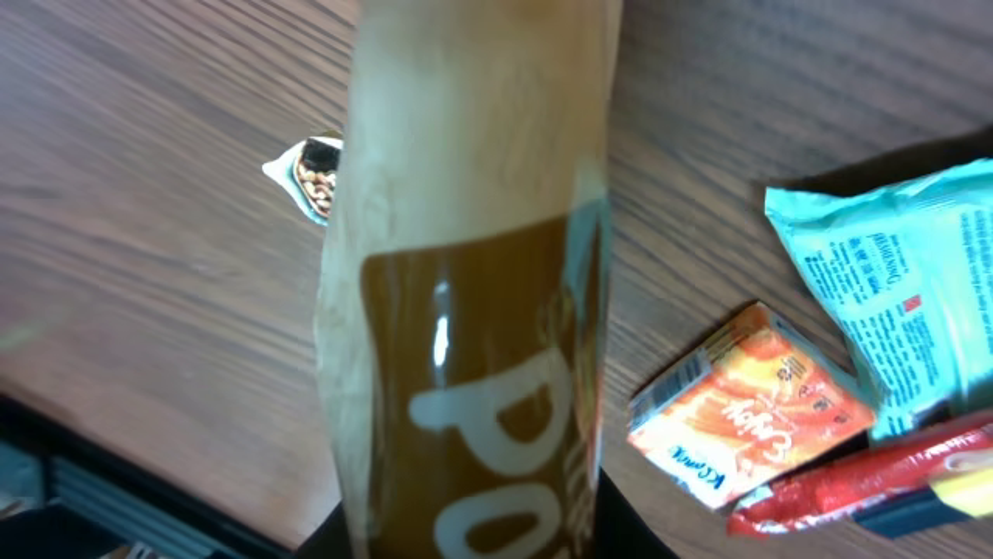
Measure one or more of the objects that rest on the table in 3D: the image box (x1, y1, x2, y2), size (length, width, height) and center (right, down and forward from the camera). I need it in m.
orange small box: [628, 303, 875, 509], [0.075, 0.059, 0.024], [0.096, 0.050, 0.200] m

